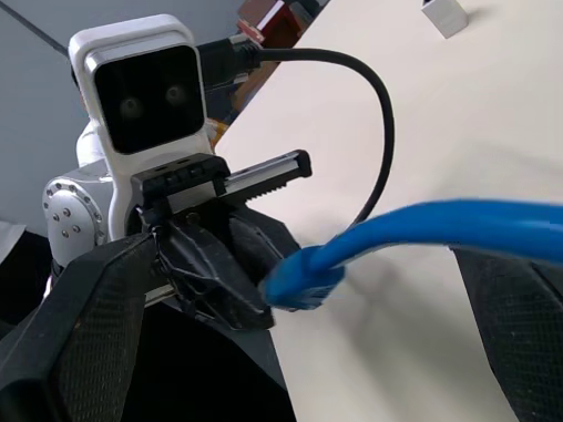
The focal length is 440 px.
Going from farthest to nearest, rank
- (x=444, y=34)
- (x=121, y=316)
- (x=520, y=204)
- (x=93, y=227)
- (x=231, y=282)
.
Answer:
(x=444, y=34), (x=93, y=227), (x=231, y=282), (x=121, y=316), (x=520, y=204)

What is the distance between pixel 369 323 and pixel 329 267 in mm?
185

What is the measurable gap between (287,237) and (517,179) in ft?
0.512

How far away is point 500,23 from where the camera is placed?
12.83 inches

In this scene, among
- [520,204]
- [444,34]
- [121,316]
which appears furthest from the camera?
[444,34]

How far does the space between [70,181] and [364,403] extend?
7.70 inches

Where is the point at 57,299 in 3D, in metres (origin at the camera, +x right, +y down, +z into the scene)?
(-0.035, 0.014, 0.066)

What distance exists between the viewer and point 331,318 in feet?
0.934

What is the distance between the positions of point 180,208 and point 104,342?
0.317 ft

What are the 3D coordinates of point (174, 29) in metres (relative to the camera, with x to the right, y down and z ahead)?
(-0.039, -0.066, 0.155)

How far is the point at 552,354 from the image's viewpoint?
66 mm

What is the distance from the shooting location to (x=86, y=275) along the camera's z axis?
0.071 meters

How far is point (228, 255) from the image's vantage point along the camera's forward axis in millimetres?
133

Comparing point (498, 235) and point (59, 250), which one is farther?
point (59, 250)

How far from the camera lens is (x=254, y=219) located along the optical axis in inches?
6.44

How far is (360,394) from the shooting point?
0.239 m

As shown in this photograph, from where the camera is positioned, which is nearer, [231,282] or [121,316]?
[121,316]

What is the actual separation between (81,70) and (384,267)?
0.668ft

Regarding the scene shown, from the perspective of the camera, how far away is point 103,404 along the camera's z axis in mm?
68

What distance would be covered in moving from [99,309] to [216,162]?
0.111 metres

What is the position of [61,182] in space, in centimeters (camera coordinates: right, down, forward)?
(-11.8, -1.6, 22.9)

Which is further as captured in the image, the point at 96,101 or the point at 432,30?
the point at 432,30

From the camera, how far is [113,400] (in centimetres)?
7.2
